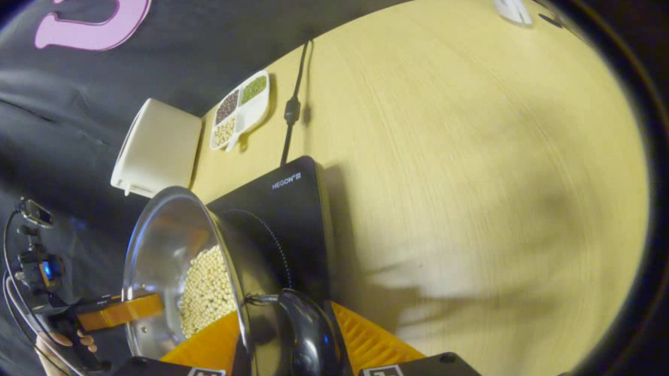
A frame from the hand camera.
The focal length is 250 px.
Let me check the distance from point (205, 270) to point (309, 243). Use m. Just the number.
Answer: 0.137
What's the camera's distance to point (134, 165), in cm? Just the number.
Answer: 33.8
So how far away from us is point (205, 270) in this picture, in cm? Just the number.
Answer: 22.3
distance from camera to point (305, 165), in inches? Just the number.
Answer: 8.6
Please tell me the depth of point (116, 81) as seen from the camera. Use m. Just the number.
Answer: 0.324
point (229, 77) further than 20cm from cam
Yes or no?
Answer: yes
